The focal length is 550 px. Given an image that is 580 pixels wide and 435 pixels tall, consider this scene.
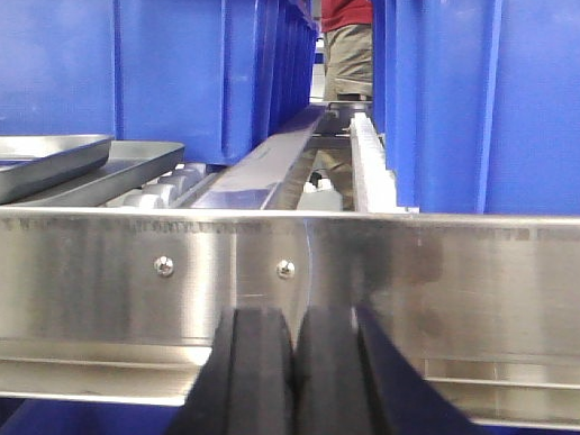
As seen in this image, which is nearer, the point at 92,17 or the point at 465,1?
the point at 465,1

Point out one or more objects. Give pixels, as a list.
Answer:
- steel band (464, 269)

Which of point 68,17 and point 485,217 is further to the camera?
point 68,17

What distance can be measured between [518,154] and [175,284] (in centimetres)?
17.2

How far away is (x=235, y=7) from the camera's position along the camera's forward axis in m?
0.48

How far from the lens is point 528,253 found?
24.4 centimetres

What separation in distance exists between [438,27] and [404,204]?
0.10 m

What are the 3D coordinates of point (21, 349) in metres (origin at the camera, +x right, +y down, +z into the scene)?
(-0.131, 0.064, 0.276)

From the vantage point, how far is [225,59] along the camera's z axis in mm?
492

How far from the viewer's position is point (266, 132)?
1.840 ft

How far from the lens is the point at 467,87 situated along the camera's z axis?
0.855 ft

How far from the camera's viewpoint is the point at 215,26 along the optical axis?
0.48 meters

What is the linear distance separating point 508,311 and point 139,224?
16.9 centimetres

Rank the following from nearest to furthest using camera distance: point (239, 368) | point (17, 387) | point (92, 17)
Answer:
point (239, 368) → point (17, 387) → point (92, 17)

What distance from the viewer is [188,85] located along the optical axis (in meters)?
0.50

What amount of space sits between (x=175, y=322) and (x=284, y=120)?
18.35 inches

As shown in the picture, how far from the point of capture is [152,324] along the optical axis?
26.5cm

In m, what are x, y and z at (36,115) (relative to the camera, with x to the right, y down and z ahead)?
(-0.235, -0.095, 0.514)
